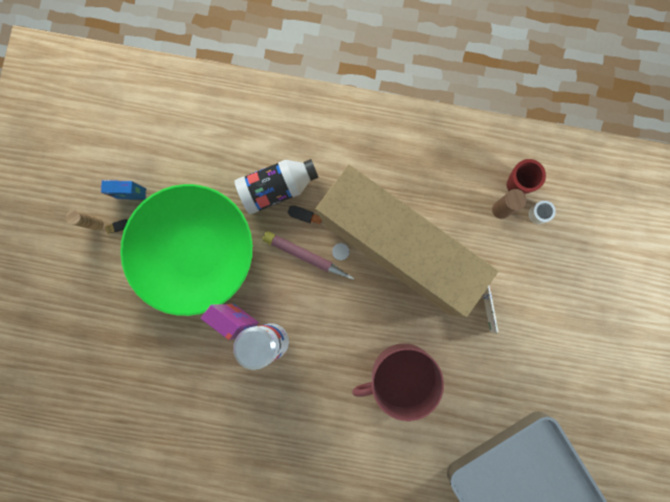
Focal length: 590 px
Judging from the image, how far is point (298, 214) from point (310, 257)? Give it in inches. 2.7 inches
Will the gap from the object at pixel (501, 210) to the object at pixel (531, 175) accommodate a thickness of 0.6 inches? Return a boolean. False
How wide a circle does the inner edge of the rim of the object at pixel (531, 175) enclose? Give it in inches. 1.5 inches
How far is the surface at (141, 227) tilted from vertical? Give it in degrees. 40 deg
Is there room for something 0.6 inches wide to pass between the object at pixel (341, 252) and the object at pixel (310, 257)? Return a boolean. False
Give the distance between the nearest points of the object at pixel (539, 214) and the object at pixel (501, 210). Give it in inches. 1.0 inches
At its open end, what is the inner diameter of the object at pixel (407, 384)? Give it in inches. 3.6 inches
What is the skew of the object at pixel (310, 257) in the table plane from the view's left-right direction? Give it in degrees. 26 deg
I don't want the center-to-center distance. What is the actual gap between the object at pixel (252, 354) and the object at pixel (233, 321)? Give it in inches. 0.2 inches
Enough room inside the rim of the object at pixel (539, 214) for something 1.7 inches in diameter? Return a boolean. False
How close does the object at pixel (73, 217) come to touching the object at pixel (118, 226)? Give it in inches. 0.2 inches
